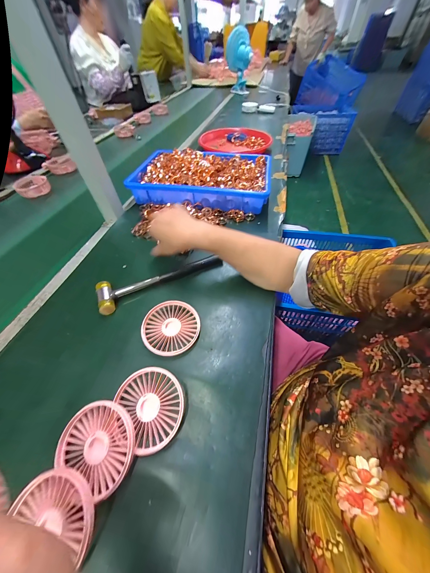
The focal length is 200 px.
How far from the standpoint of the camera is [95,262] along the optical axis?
0.417m

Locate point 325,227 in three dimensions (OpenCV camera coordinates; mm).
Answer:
(1008, -535, 1789)

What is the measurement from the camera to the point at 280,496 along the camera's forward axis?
9.48 inches

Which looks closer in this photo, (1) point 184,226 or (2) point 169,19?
(1) point 184,226

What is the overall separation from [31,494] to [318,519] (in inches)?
11.04

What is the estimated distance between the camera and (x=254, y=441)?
0.765ft

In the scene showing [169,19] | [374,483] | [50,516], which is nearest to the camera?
[374,483]

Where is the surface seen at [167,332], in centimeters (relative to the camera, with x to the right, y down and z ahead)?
(-7.4, 7.2, 30.9)

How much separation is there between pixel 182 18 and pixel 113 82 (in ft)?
1.900

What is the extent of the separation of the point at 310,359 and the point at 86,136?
66.4cm

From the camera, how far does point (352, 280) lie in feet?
0.828

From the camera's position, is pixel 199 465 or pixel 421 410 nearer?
pixel 421 410

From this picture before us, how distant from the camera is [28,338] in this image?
31.4 cm

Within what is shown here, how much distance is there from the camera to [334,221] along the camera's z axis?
5.766 ft

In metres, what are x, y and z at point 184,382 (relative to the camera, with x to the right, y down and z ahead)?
(-0.042, 0.134, 0.272)

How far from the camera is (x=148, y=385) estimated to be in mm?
260

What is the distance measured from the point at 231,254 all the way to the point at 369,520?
11.63 inches

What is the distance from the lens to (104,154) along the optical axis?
38.08 inches

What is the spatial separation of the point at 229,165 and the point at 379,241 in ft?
2.738

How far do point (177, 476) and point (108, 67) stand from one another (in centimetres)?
188.0

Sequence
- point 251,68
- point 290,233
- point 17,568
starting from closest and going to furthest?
point 17,568 → point 290,233 → point 251,68

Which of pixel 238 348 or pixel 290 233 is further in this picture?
pixel 290 233

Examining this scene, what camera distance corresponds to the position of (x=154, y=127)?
0.981 metres
